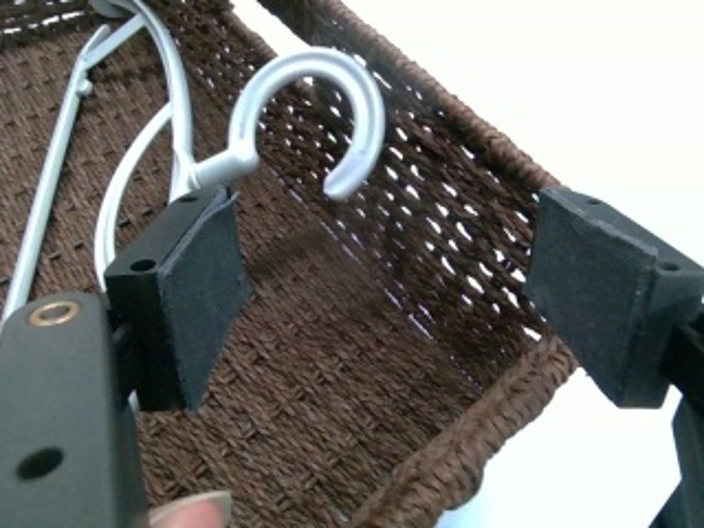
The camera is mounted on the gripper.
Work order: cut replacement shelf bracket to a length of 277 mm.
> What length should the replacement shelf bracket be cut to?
277 mm
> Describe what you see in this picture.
Open black gripper jaws are held over a brown woven basket with light grey hangers in it, and a fingertip shows at the bottom edge.
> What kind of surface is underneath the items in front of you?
A brown woven surface
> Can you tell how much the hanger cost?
No, I can't tell its price from the photo.
> Could you estimate how far the basket floor at (333, 386) is from the camera, in m? Just the number.
0.217
> Measure the spot at pixel (148, 203) to the basket floor at (333, 386), straight line. In m, please. Just the number.
0.141
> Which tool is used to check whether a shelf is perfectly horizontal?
A spirit level
